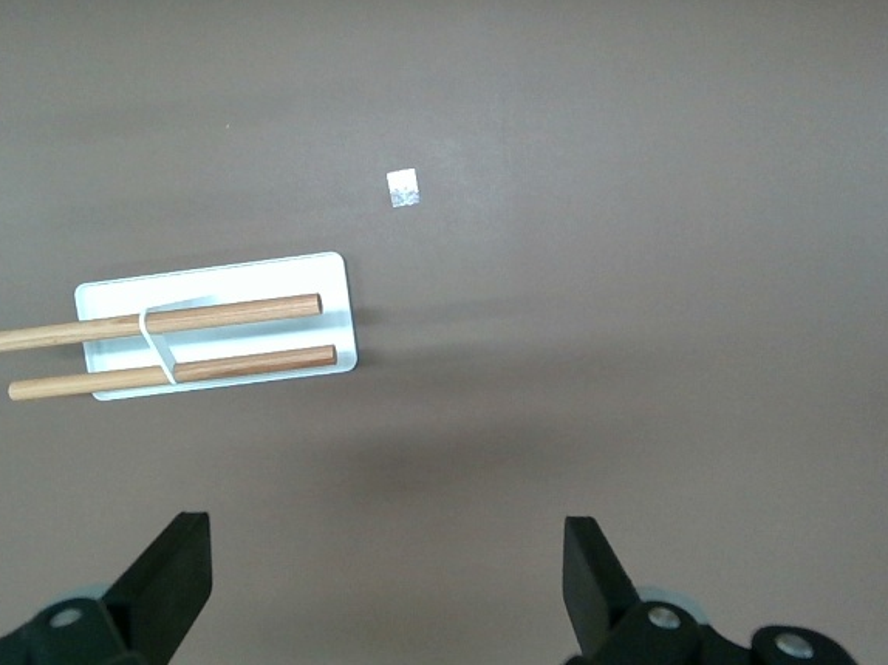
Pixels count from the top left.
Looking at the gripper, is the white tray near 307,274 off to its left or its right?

left

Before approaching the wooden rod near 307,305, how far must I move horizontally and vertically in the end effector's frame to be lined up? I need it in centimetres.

left by 7.0 cm; up by 3.8 cm

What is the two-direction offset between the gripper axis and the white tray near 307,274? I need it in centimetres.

left by 9.6 cm; up by 5.3 cm

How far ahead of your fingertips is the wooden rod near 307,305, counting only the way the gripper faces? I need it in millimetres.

~239 mm

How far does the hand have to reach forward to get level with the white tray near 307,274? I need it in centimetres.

~37.0 cm

